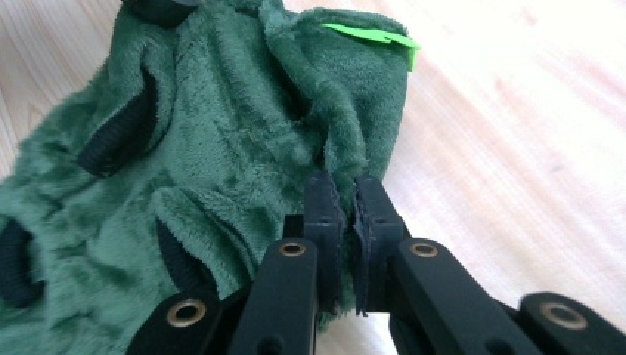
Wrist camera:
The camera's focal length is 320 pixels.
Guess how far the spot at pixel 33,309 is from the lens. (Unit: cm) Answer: 14.0 cm.
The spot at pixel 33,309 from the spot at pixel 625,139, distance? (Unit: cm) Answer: 30.4 cm.
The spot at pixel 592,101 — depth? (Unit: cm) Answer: 18.1 cm.
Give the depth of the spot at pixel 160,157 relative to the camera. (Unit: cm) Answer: 13.8 cm.
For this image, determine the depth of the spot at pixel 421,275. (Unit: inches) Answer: 2.4 in.
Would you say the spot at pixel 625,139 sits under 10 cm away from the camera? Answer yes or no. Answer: No.
